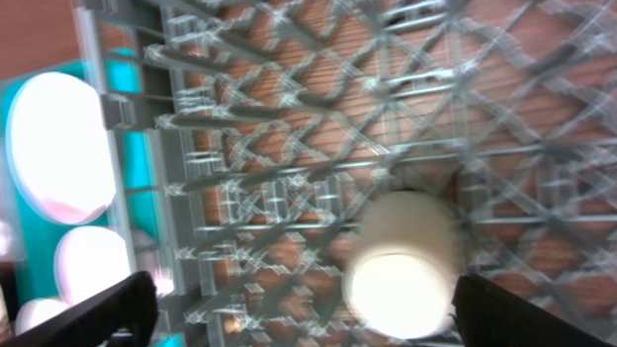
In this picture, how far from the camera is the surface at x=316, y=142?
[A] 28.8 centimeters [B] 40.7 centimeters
A
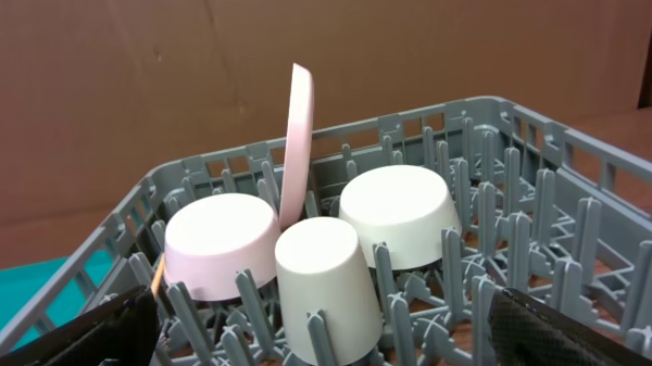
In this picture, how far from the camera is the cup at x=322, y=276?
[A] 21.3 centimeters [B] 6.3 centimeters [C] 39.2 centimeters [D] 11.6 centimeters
A
